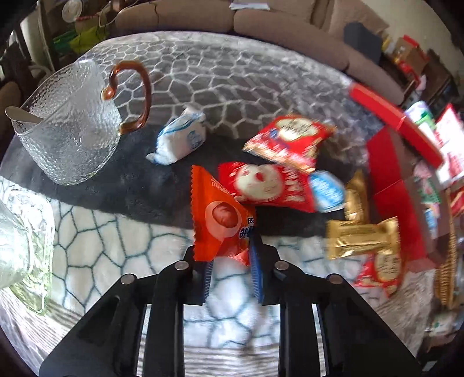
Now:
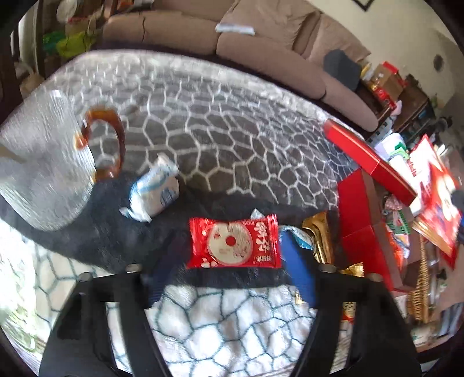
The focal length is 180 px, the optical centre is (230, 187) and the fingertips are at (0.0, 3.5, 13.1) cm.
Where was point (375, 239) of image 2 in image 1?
[407, 196]
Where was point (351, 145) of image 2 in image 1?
[378, 105]
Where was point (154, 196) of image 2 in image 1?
[180, 136]
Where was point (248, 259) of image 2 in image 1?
[278, 197]
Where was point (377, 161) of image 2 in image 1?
[403, 118]
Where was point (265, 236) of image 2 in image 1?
[296, 177]
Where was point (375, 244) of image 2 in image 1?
[407, 201]
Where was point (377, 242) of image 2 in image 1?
[409, 198]
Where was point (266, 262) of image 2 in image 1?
[298, 202]
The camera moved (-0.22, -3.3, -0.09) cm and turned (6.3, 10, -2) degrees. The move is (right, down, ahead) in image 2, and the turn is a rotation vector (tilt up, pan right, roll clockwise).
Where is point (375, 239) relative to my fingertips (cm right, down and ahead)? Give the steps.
Match in image 1: (407, 196)
Lens distortion: too large to triangulate
Depth ≈ 16.4 cm
Right of the camera ≈ 18.2 cm
Down from the camera ≈ 6.5 cm
Offset = (right, down, depth) - fingertips = (18.2, 6.5, 16.4) - (0.0, 3.5, 13.1) = (18.2, 3.0, 3.3) cm
Would closing now pinch that exact spot? no
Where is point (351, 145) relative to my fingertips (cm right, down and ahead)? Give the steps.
Match in image 1: (378, 105)
Lens distortion: too large to triangulate
Depth ≈ 22.8 cm
Right of the camera ≈ 18.9 cm
Down from the camera ≈ -6.6 cm
Offset = (right, down, depth) - fingertips = (18.9, -6.6, 22.8) - (0.0, 3.5, 13.1) = (18.9, -10.1, 9.7) cm
Would closing now pinch that exact spot? no
